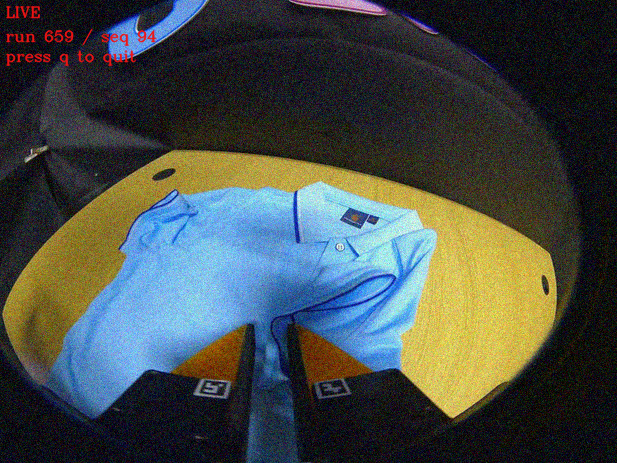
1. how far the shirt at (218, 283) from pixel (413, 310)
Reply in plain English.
179 mm or so.
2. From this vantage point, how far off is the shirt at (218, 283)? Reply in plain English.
I'd estimate 171 mm.
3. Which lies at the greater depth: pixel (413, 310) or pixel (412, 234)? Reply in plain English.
That's pixel (412, 234).
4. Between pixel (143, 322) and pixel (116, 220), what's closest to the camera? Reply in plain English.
That's pixel (143, 322).
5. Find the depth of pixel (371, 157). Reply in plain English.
I'd estimate 300 mm.
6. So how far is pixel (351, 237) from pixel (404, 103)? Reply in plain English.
Somewhere around 212 mm.
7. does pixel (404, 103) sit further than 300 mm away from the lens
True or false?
False.
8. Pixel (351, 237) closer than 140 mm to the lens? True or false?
False.
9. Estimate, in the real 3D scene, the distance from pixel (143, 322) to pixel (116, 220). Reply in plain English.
Best guess: 219 mm.
